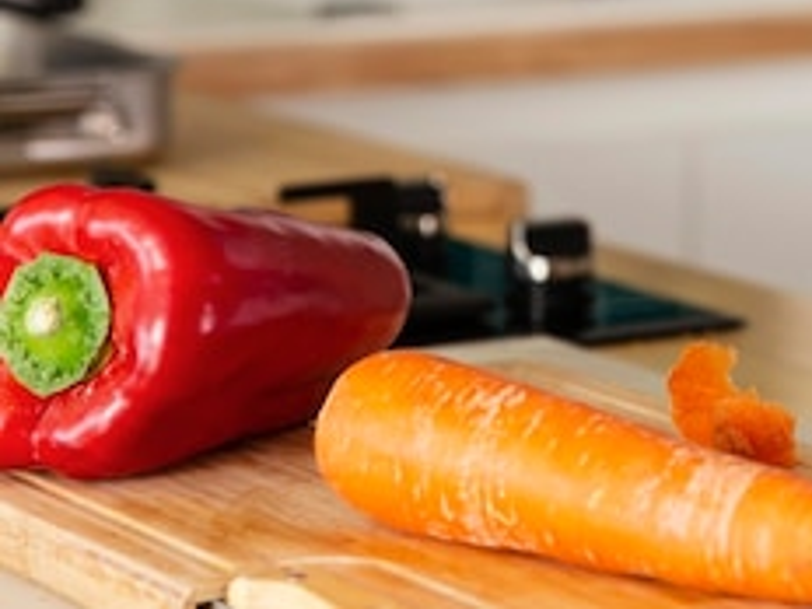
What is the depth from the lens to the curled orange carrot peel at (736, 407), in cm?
173.2
